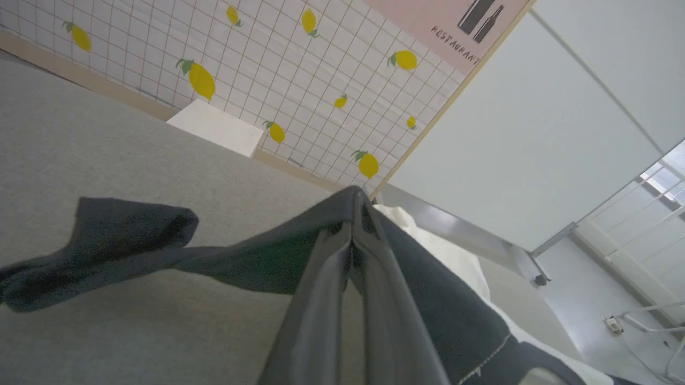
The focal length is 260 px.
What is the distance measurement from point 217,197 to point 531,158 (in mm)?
1325

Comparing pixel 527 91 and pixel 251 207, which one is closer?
pixel 251 207

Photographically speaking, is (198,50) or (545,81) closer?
(198,50)

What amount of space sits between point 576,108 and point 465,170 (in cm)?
48.4

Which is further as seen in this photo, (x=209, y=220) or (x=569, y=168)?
(x=569, y=168)

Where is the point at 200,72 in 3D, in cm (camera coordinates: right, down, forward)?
(-41.5, -32.9, 77.1)

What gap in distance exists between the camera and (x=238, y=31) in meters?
0.709

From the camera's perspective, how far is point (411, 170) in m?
1.196

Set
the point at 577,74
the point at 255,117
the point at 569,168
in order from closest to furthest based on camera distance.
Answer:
the point at 255,117, the point at 577,74, the point at 569,168

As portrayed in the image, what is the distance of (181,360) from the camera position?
17.8 cm

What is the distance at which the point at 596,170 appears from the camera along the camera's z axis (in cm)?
121.4

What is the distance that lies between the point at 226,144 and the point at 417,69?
590 mm

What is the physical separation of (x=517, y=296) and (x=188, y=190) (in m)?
0.601

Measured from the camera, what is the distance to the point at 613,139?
111.8 centimetres

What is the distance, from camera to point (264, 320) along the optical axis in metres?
0.226

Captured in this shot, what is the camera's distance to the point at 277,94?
0.812 m

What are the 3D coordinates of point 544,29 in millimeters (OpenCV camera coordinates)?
(693, -528, 869)

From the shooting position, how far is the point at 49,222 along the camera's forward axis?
19.6 cm

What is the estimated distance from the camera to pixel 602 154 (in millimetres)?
1159

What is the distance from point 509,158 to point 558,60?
41.4cm

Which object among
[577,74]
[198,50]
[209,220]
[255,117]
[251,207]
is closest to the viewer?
[209,220]

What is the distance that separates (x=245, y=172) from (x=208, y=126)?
49.3 cm

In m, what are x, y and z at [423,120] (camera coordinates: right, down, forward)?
(0.269, -0.207, 0.864)
